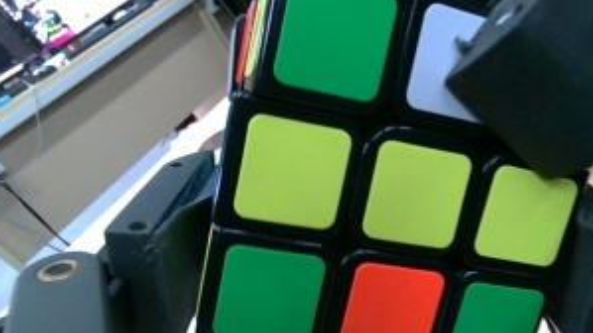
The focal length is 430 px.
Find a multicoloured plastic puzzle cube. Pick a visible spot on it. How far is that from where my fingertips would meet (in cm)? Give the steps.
Where the fingertips would meet: at (349, 202), depth ≈ 11.4 cm
Multicoloured plastic puzzle cube: at (387, 244), depth ≈ 7.4 cm
Forward = object depth - fingertip depth = 7.4 - 11.4 = -4.0 cm
Right of the fingertips ≈ 0.3 cm
Down from the fingertips ≈ 0.5 cm
Total distance = √(forward² + right² + down²) = √((-4.0)² + 0.3² + 0.5²) = 4.0 cm
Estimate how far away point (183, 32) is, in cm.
176.4
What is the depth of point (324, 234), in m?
0.073
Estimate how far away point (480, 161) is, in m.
0.071
